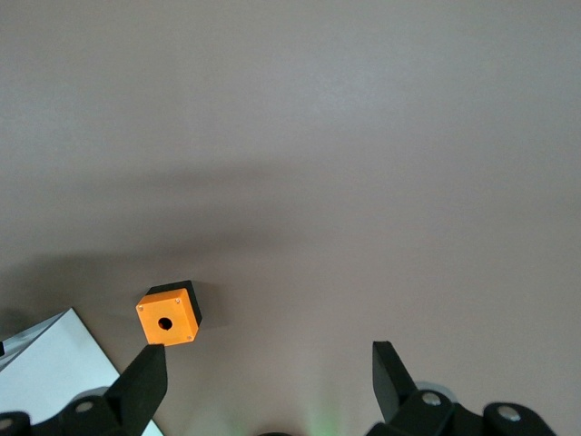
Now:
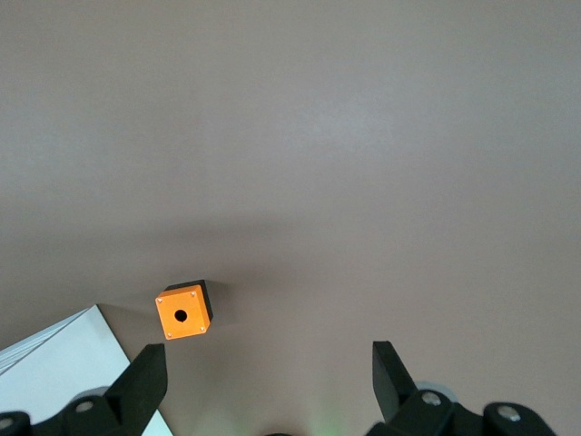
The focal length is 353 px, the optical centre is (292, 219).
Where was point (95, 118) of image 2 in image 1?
[52, 97]
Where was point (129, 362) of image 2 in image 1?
[112, 367]
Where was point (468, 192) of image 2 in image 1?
[488, 182]
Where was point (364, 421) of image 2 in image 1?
[364, 420]
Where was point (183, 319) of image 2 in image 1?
[168, 327]
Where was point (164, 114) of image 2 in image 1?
[135, 92]
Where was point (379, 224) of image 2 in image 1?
[386, 219]
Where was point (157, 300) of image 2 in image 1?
[138, 307]
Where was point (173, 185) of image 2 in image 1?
[151, 176]
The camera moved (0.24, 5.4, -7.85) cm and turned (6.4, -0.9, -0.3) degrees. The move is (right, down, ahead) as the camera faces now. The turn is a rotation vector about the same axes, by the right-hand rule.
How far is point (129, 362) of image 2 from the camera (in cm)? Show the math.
Same point in image 1: (112, 367)
Lens distortion: small
Corrected for the turn = (112, 367) rotated by (-6.4, 0.9, 0.3) degrees = (108, 413)
Parallax in y = 413 - 362 = 51 px
Pixels from centre = 413 - 219 = 194 px
Depth = (focal length * move down - pixels from centre * move ahead) / parallax = (353 * 5.4 - 194 * (-7.85)) / 51 = (1906.2 - (-1522.9)) / 51 = 3429.1 / 51 = 67.2 cm
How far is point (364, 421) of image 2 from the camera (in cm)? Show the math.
Same point in image 1: (364, 420)
Lens distortion: small
Corrected for the turn = (364, 420) rotated by (-6.4, 0.9, 0.3) degrees = (374, 477)
Parallax in y = 477 - 421 = 56 px
Pixels from centre = 477 - 219 = 258 px
Depth = (focal length * move down - pixels from centre * move ahead) / parallax = (353 * 5.4 - 258 * (-7.85)) / 56 = (1906.2 - (-2025.3)) / 56 = 3931.5 / 56 = 70.2 cm
